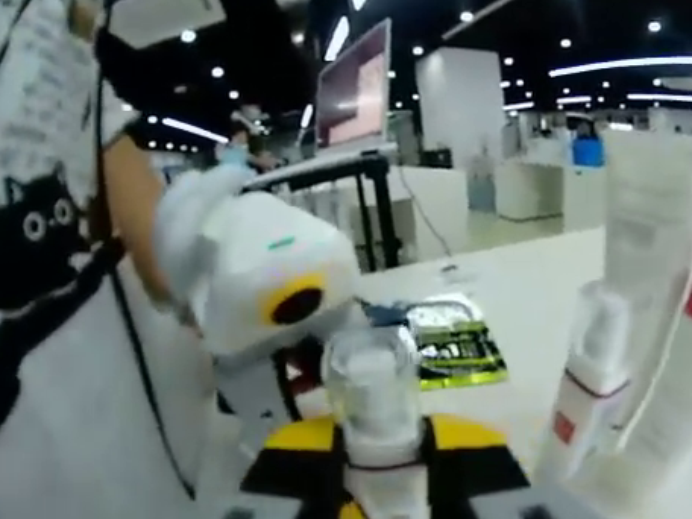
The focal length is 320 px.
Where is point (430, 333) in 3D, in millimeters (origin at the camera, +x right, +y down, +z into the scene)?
(82, 73, 300)

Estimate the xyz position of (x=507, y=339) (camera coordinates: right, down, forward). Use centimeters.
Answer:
(15.2, 7.5, 26.7)

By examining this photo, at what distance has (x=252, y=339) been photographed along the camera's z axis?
0.126 m

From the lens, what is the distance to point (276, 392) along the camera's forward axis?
141 mm

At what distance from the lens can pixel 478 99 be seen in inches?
143.20

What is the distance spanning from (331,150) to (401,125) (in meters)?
4.434

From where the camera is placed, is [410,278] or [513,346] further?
[410,278]

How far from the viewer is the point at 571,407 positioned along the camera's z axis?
0.340 ft

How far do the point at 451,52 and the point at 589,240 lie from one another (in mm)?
4159

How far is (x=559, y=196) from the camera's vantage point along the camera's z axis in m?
2.977

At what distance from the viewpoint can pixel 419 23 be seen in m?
3.125

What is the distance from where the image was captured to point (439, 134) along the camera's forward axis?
4.030 metres

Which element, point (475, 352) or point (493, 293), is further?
point (493, 293)

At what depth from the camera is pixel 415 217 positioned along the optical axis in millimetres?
2019

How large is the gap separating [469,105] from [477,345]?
428.7 cm

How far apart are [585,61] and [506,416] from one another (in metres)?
5.561

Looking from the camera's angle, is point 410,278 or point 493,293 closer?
point 493,293

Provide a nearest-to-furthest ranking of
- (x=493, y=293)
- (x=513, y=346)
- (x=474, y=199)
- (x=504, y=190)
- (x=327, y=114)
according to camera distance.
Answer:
(x=513, y=346) < (x=493, y=293) < (x=327, y=114) < (x=504, y=190) < (x=474, y=199)

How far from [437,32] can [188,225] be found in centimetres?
459.7

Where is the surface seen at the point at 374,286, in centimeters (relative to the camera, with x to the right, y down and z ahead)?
(3.9, 3.7, 44.0)

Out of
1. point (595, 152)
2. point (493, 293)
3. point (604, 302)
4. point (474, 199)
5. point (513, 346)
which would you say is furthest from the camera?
point (474, 199)

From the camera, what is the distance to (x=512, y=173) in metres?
3.001

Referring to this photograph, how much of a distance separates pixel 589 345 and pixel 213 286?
152 mm
